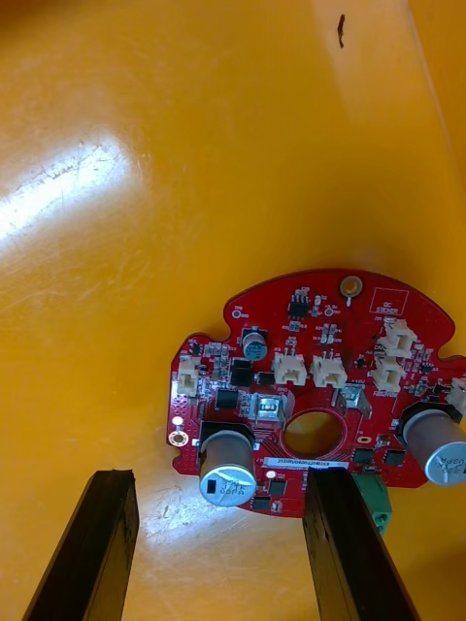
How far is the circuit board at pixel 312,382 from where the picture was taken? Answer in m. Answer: That's 0.111 m.
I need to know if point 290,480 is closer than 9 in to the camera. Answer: Yes
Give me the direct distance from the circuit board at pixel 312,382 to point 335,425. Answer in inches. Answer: Approximately 0.9 in.
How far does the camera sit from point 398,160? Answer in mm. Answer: Somewhere near 109 mm.
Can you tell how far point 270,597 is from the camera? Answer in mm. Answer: Approximately 141 mm.
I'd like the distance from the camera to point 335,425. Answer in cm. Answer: I'd say 12.4 cm.
